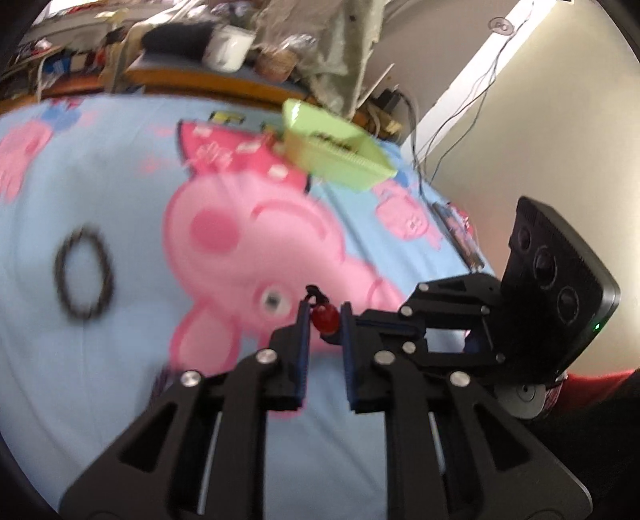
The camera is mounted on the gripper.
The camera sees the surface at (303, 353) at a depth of 3.2 inches.
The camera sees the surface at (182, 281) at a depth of 5.9 inches.
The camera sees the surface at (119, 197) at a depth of 6.0 inches.
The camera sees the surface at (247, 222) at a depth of 8.3 inches.
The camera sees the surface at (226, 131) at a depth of 11.5 inches.
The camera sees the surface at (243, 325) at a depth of 6.1 inches.
